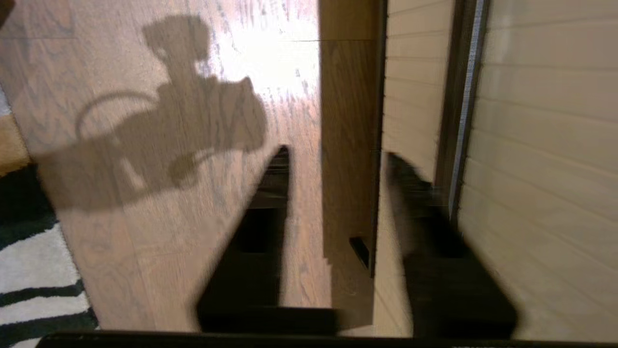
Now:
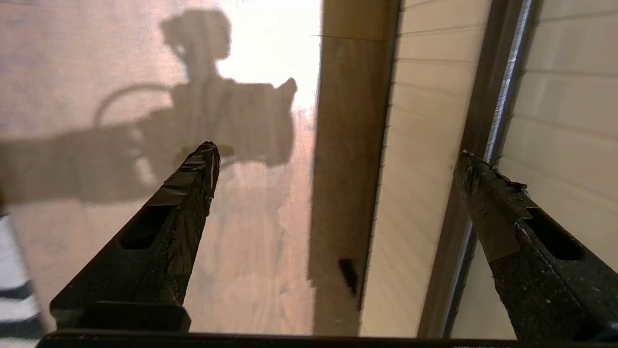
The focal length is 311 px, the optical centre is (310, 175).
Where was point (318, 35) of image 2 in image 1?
[316, 40]
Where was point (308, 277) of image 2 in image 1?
[323, 256]
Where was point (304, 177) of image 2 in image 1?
[313, 166]
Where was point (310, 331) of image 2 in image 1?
[329, 306]
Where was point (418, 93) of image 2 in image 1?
[407, 84]
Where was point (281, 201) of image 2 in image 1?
[294, 189]
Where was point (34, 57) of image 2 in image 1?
[72, 82]
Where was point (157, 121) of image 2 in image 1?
[180, 127]
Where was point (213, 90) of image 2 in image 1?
[227, 96]
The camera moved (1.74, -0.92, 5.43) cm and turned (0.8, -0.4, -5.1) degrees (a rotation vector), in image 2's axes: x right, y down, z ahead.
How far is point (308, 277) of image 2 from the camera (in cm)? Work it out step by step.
Same point in image 1: (323, 256)
Lens distortion: small
Corrected for the turn = (323, 256) rotated by (-0.8, 0.4, 5.1) degrees = (318, 262)
Parallax in y = 262 − 277 = -15 px
Pixels from centre = 262 − 175 = 87 px
Depth = (focal length × move down − pixels from centre × move ahead) / parallax = (311 × (-0.92) − 87 × 5.43) / (-15) = (-286.12 − 472.41) / (-15) = -758.53 / (-15) = 50.6 cm
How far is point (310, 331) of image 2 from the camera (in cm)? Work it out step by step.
Same point in image 1: (329, 306)
Lens distortion: small
Corrected for the turn = (329, 306) rotated by (-0.8, 0.4, 5.1) degrees = (319, 312)
Parallax in y = 312 − 331 = -19 px
Pixels from centre = 312 − 175 = 137 px
Depth = (focal length × move down − pixels from centre × move ahead) / parallax = (311 × (-0.92) − 137 × 5.43) / (-19) = (-286.12 − 743.91) / (-19) = -1030.03 / (-19) = 54.2 cm
